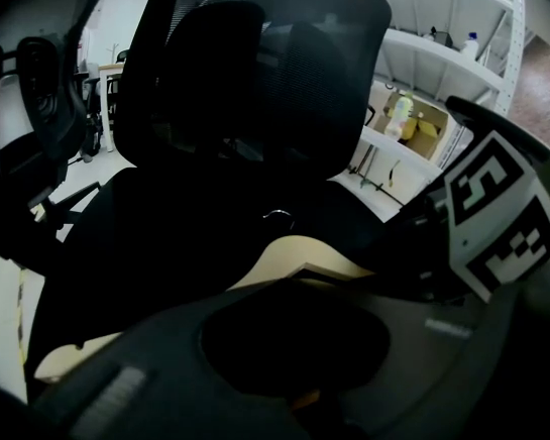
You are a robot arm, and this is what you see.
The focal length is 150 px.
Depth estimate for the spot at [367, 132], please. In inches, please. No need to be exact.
17
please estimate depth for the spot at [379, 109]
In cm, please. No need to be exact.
124
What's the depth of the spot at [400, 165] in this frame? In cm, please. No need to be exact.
143
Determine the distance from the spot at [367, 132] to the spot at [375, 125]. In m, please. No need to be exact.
0.21
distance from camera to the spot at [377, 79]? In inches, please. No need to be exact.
25
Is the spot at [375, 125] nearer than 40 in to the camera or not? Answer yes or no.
Yes.
